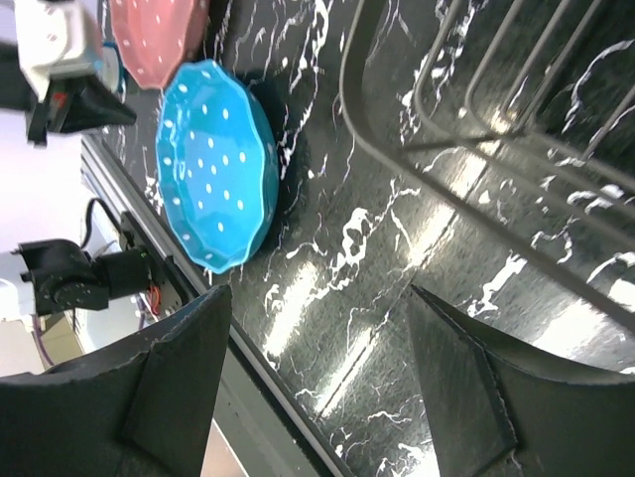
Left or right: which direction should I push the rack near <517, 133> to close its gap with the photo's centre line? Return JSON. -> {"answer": "left"}
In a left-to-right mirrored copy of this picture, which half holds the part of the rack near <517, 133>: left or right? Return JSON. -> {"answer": "left"}
